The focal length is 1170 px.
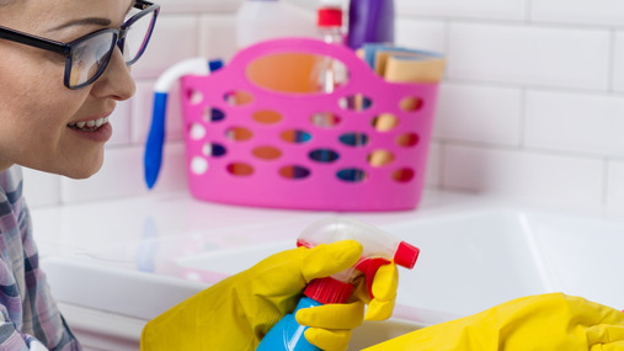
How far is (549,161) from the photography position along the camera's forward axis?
1720 mm

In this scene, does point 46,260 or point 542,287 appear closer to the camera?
point 46,260

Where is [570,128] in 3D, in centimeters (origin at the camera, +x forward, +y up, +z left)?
(170, 7, -36)

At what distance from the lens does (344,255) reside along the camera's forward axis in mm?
1018

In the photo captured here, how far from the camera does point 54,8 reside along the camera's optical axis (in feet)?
2.93

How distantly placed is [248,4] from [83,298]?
559 millimetres

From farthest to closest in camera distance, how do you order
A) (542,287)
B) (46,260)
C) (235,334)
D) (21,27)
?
1. (542,287)
2. (46,260)
3. (235,334)
4. (21,27)

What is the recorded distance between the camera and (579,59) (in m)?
1.67

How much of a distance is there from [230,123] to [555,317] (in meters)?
0.72

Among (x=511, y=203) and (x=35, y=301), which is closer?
(x=35, y=301)

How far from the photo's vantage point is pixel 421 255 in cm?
150

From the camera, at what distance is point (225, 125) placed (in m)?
1.58

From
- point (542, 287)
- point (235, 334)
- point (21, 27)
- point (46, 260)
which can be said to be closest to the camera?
point (21, 27)

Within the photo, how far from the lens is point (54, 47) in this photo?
2.94 ft

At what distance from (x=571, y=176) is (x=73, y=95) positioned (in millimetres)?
959

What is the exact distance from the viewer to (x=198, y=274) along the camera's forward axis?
1227 mm

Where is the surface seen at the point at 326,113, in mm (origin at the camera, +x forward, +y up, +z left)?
(1567, 82, -19)

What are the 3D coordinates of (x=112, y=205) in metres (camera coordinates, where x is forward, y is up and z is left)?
(1.60, -0.04, 0.27)

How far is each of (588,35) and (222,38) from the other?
52 cm

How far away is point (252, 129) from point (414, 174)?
0.23 m

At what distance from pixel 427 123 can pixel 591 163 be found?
0.26 meters

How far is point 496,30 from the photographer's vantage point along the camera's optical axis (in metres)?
1.74

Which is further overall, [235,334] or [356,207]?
[356,207]
